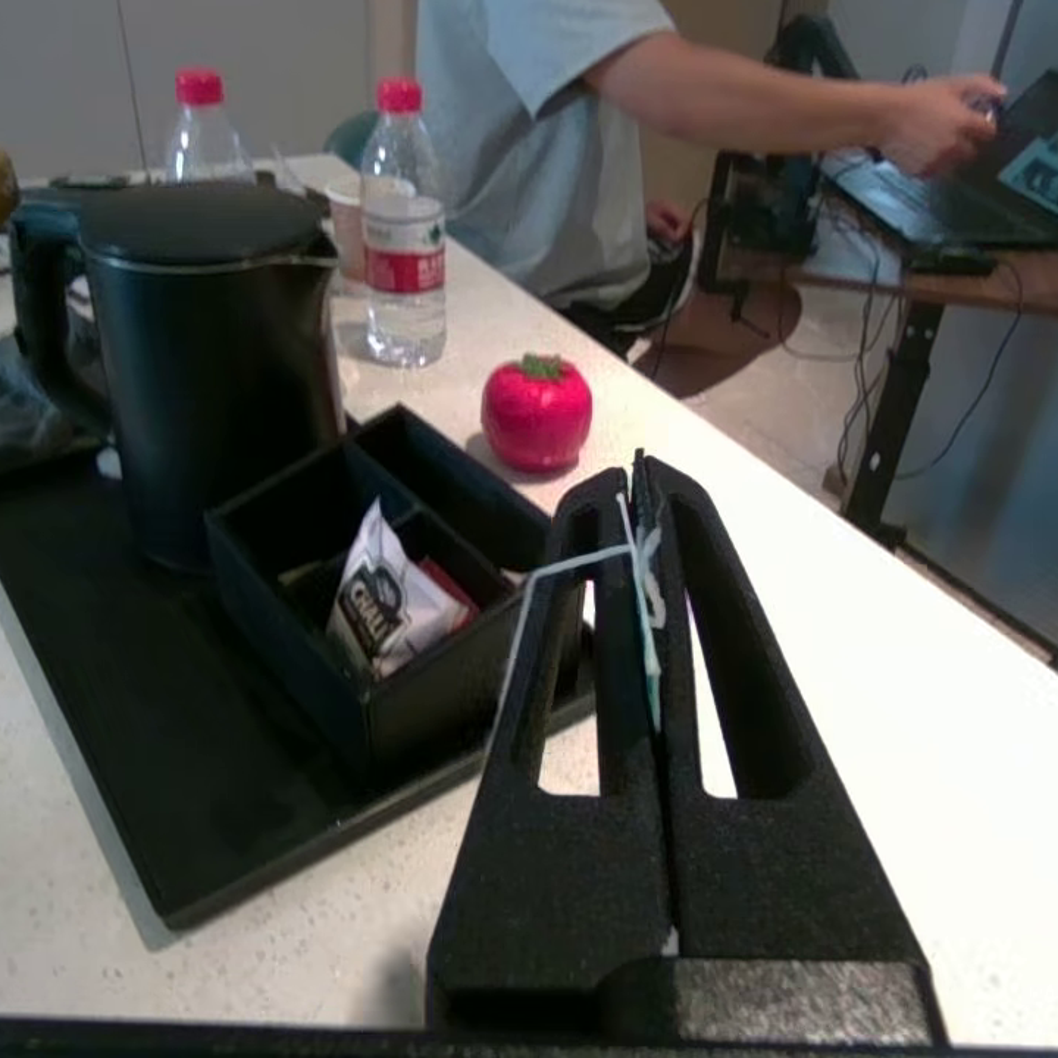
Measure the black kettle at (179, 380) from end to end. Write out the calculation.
Real span ≈ 20.7 cm
Opposite edges: (168, 186), (191, 570)
Span in pixels = √((191 - 168)² + (570 - 186)²) = 385 px
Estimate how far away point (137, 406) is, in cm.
48.8
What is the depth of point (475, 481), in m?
0.482
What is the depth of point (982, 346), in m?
1.636
